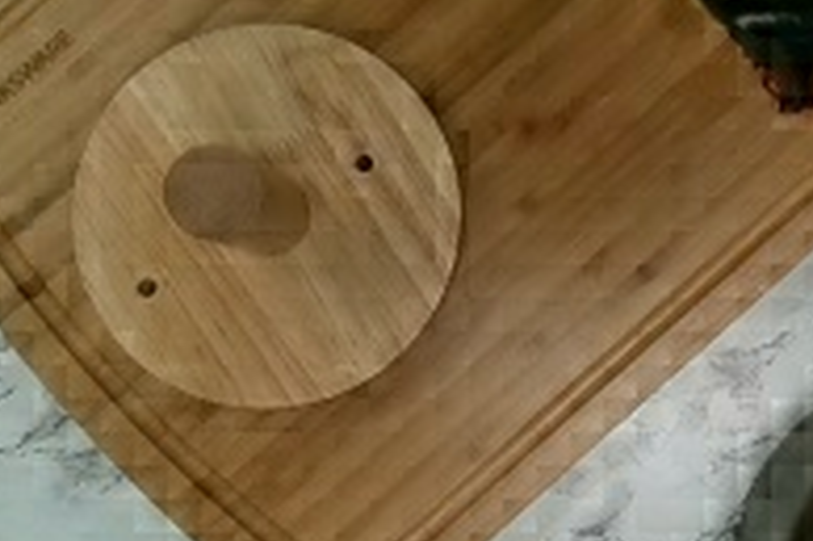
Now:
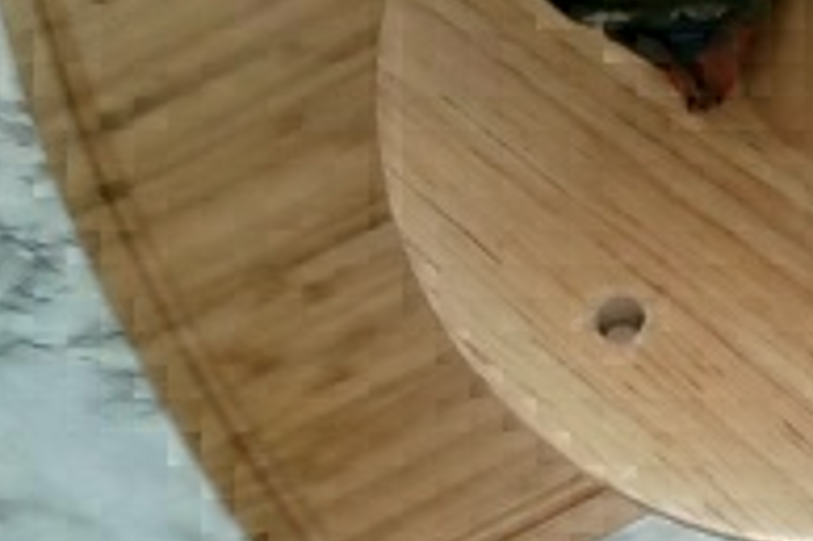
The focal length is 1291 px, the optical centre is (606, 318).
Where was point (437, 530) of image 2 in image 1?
[403, 516]
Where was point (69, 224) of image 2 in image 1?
out of view
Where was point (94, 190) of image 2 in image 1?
[13, 292]
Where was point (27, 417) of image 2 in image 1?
[0, 519]
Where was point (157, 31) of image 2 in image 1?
[33, 133]
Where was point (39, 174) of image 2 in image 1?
out of view
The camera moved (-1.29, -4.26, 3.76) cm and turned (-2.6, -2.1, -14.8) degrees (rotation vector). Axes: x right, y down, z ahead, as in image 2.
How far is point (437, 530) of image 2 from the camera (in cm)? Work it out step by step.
In image 1: (403, 516)
Lens distortion: small
Corrected for the turn = (403, 516) rotated by (2.6, 2.1, 14.8) degrees = (416, 404)
Parallax in y = 404 - 530 = -126 px
Pixels from centre = 404 - 318 = 86 px
Depth = (focal length * move down - pixels from centre * move ahead) / parallax = (1291 * (-4.26) - 86 * 3.76) / (-126) = (-5499.66 - 323.36) / (-126) = -5823.02 / (-126) = 46.2 cm
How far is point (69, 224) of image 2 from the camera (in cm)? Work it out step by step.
In image 1: out of view, so can't triangulate
Depth by eye ~ 48.7 cm
